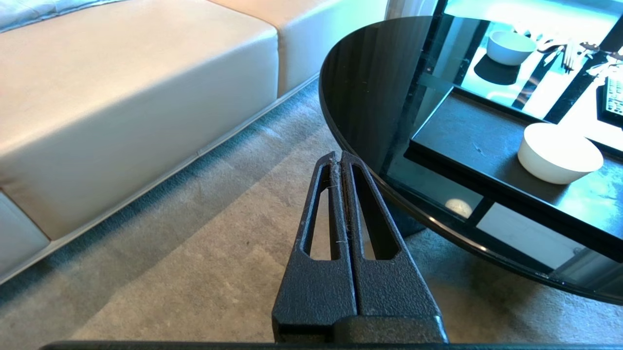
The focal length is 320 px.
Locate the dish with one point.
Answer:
(559, 153)

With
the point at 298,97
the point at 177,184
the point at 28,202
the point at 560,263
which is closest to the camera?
the point at 560,263

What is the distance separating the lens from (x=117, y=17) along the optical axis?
882mm

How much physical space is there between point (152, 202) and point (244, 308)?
1.536ft

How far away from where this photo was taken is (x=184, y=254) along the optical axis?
2.892 feet

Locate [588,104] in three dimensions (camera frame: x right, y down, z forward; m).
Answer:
(0.630, -0.180, 0.724)

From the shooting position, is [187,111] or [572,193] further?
[187,111]

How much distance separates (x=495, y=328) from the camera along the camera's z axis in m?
0.81

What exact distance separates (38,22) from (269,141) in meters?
0.75

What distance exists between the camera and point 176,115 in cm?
80.6

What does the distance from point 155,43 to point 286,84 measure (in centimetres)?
50.5

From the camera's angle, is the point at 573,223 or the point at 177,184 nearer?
the point at 573,223

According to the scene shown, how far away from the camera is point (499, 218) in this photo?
1.546 feet

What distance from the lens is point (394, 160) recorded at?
0.54 m

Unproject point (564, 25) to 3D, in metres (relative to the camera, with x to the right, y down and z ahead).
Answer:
(1.408, -0.884, 1.771)

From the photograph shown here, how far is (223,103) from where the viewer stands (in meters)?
0.94

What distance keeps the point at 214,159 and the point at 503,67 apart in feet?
3.16

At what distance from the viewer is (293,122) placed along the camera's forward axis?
4.429ft
